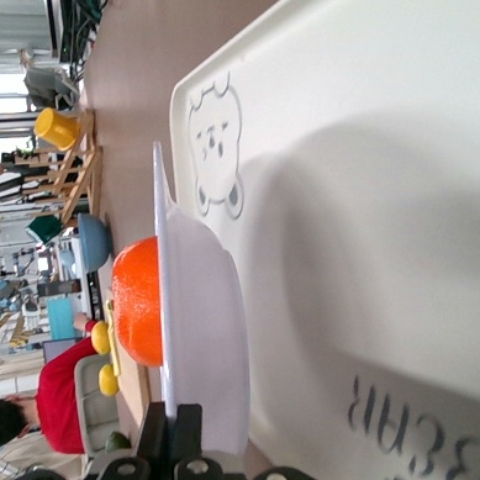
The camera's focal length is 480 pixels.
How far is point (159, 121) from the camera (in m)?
0.53
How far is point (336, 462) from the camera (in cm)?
25.5
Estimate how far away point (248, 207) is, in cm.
31.8
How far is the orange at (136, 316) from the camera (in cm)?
24.4
